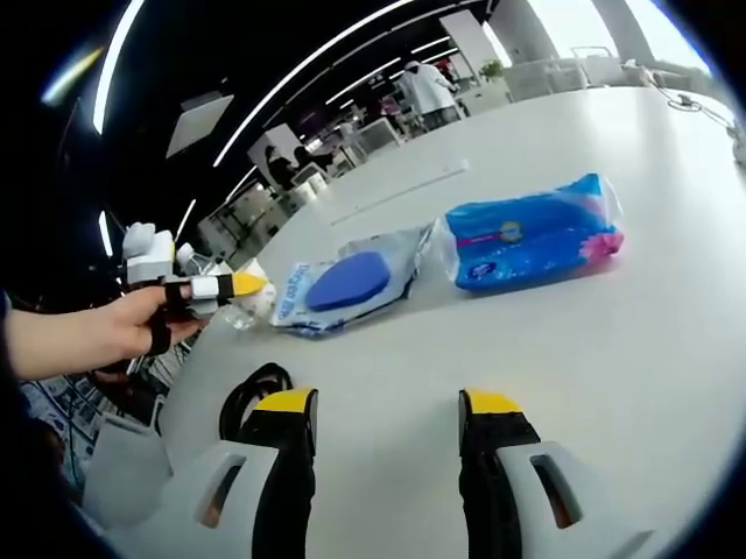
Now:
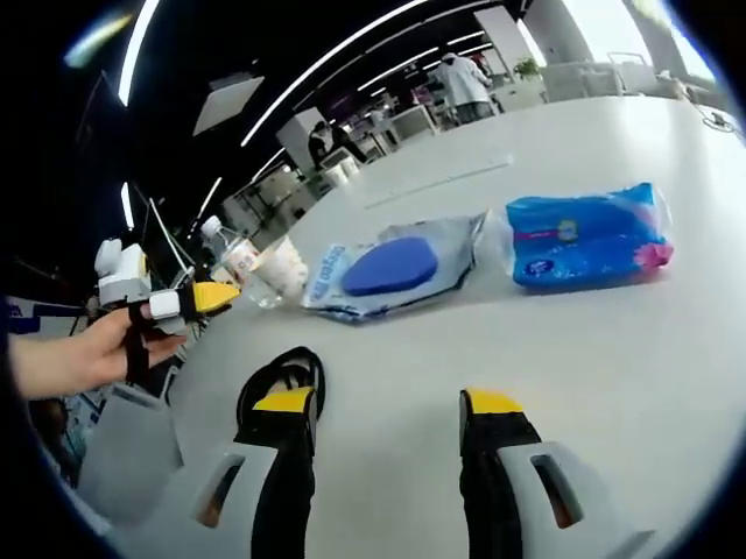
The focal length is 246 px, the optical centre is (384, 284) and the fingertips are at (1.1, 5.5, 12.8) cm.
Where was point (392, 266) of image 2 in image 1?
[349, 280]
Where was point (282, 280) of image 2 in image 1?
[253, 300]
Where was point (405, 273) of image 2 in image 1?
[360, 286]
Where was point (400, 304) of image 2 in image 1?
[355, 317]
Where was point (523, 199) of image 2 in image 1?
[462, 206]
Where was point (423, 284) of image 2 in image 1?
[376, 296]
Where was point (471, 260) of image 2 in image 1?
[413, 270]
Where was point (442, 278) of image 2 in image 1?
[392, 289]
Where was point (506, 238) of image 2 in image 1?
[448, 245]
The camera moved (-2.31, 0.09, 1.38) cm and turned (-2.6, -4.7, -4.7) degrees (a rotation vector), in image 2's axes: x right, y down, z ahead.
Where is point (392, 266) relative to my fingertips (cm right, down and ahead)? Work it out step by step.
Same point in image 1: (349, 280)
Lens distortion: small
Without the rotation = (349, 280) rotated by (2.6, 4.7, 4.7) degrees = (370, 267)
Shift in x = 370 - 392 = -22 px
Pixels from centre = 370 - 384 = -14 px
Depth = (focal length * move right - pixels from centre * move ahead) / shift = (246 * (-2.31) - (-14) * 1.38) / (-22) = (-568.26 - (-19.32)) / (-22) = -548.94 / (-22) = 25.0 cm
Right of the camera = (x - centre x) * depth / focal length = (392 - 384) * 25.0 / 246 = 0.8 cm
Down from the camera = (y - centre y) * depth / focal length = (266 - 284) * 25.0 / 246 = -1.8 cm
From the fingertips = (right, down, depth) - fingertips = (0.8, -1.8, 25.0) - (1.1, 5.5, 12.8) = (-0.3, -7.3, 12.2) cm
Between the fingers? no
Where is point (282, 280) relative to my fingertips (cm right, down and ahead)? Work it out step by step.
Same point in image 1: (253, 300)
Lens distortion: small
Without the rotation = (253, 300) rotated by (2.6, 4.7, 4.7) degrees = (278, 279)
Shift in x = 278 - 282 = -4 px, too small to triangulate
Estimated depth: about 28.7 cm
Right of the camera: about -12.7 cm
Down from the camera: about -0.5 cm
From the fingertips = (right, down, depth) - fingertips = (-12.7, -0.5, 28.7) - (1.1, 5.5, 12.8) = (-13.8, -6.0, 15.9) cm
Between the fingers? no
